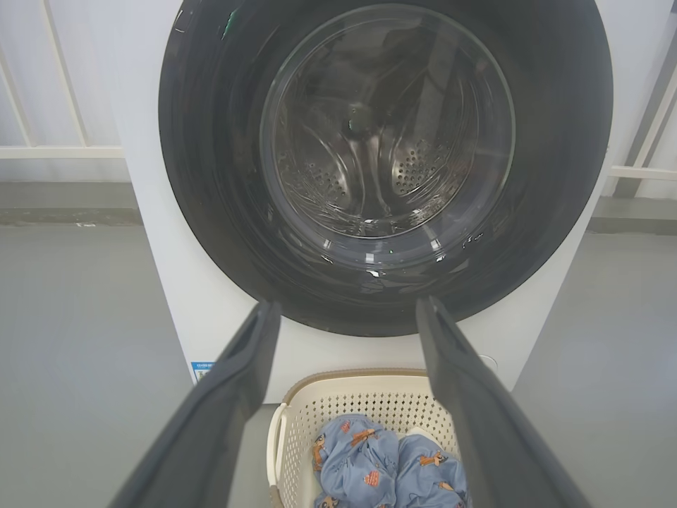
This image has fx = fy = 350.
- I'm trying to figure out if point [575, 45] or point [51, 225] is closer to the camera. Which?
= point [575, 45]
- I want to know how far point [670, 366] is from point [550, 176]. Report lengths in inches.
= 26.0
- Give the depth of point [550, 176] relative to the camera. Report lengths in inches.
= 15.5
- Please compute the straight-line distance between point [11, 85] and point [51, 225]. Report lengths in inches.
= 17.9
- From where the camera is, is point [670, 366] the more distant one compared to point [520, 58]? Return a boolean.
= true
